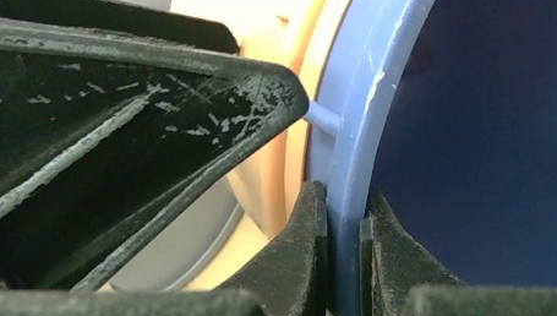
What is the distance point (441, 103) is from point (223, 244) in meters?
0.340

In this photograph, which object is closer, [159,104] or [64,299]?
[64,299]

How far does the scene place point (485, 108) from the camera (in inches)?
8.91

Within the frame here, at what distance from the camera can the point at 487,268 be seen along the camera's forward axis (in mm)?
210

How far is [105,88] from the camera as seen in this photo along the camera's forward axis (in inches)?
4.34

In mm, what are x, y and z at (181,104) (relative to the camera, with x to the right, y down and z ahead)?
(-20, -11, 116)

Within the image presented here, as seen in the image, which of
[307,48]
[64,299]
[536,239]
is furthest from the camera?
[536,239]

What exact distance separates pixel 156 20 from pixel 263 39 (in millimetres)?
43

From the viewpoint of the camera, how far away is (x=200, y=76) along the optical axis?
11.5 cm

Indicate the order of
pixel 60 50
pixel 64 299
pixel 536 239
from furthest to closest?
pixel 536 239
pixel 60 50
pixel 64 299

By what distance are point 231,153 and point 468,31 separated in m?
0.142

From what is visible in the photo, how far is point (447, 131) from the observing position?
22.8 cm

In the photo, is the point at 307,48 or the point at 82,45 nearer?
the point at 82,45

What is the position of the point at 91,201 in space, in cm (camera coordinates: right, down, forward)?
(-3.8, 0.9, 11.6)

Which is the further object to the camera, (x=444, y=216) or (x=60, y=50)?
(x=444, y=216)

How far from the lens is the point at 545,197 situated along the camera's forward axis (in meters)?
0.219

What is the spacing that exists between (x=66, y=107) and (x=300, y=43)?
2.55 inches

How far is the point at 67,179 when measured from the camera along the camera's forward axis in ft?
0.371

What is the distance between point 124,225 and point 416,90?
0.147 metres

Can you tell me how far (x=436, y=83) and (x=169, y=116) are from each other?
14.5 cm

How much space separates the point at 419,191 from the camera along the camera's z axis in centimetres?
22.0

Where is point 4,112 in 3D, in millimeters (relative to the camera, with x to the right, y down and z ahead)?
(-51, -9, 106)

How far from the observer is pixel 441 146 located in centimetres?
22.8
